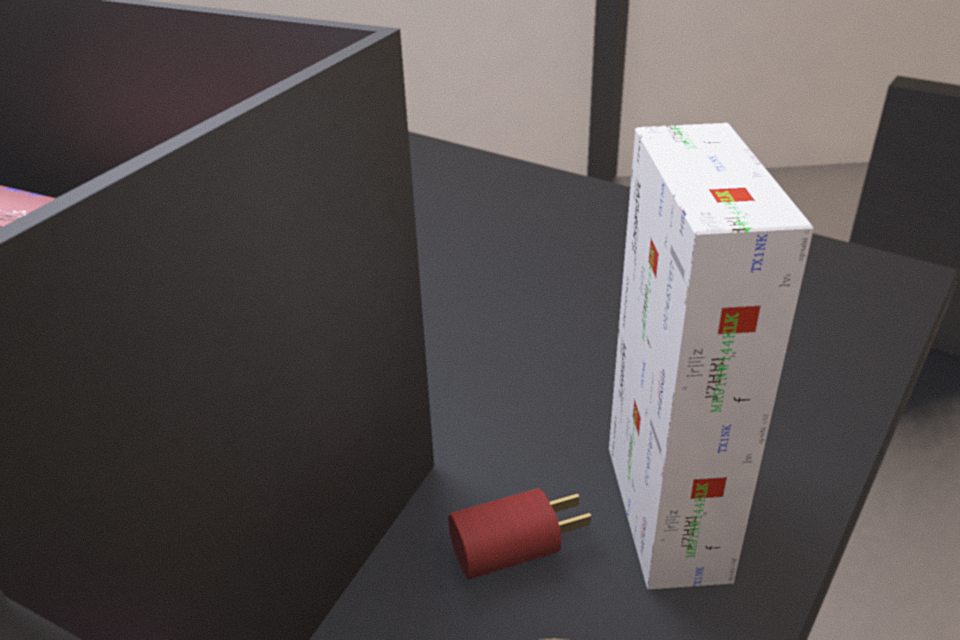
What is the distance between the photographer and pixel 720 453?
1.053ft

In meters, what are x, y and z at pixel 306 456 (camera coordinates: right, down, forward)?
(-0.065, 0.051, 0.314)

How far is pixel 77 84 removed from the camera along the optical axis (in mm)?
387

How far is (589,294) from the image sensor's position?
56.1 cm

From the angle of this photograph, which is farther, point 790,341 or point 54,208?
point 790,341

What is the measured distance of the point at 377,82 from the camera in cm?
30.1

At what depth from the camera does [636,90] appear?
269.5cm

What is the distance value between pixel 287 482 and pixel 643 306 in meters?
0.155

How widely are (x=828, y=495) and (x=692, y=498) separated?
0.371ft

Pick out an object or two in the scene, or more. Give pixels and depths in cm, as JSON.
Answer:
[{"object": "plug", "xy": [510, 531], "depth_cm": 36.4}]

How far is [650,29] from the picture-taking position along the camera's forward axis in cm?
258.8

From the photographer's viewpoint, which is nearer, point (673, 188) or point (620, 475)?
point (673, 188)

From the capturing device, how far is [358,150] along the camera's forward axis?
0.299 m

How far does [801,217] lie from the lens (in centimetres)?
27.2

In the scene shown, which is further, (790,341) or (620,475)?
(790,341)

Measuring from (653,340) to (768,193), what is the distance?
0.240 feet

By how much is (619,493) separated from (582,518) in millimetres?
40

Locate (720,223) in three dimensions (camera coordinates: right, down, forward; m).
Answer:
(0.077, -0.031, 0.270)
